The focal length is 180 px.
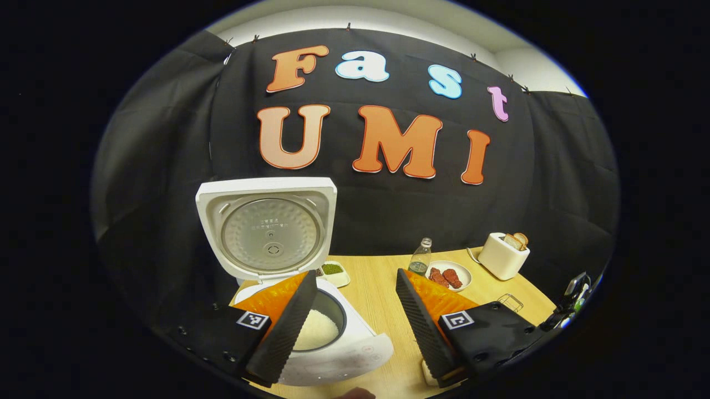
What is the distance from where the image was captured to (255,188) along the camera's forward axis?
23.1cm

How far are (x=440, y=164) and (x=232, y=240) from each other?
78.1 centimetres

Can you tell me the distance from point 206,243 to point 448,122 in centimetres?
131.6

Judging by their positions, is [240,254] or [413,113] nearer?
[240,254]

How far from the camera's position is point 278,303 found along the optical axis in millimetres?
91

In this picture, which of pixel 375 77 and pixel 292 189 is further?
pixel 375 77

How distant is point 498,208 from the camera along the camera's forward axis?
791 mm

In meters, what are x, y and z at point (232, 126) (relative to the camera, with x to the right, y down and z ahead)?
(-0.587, -0.416, 0.616)

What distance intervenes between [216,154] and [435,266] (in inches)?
45.82

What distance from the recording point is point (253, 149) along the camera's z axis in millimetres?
676

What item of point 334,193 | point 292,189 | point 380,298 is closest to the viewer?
point 292,189

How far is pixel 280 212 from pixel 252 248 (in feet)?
0.355

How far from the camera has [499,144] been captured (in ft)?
2.204

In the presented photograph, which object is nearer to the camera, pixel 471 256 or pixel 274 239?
pixel 274 239

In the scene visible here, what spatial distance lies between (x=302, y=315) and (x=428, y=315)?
0.288 feet

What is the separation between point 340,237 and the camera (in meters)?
0.782

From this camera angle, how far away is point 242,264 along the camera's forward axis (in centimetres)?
29.0

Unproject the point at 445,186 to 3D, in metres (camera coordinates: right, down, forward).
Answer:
(0.404, -0.086, 0.729)

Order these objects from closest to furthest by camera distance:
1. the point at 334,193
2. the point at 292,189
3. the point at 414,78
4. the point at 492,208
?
the point at 292,189
the point at 334,193
the point at 414,78
the point at 492,208

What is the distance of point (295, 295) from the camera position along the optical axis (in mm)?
103

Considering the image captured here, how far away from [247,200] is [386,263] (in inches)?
23.68

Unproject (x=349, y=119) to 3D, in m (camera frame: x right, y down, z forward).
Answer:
(-0.026, -0.368, 0.622)

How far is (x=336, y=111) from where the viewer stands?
0.609 metres
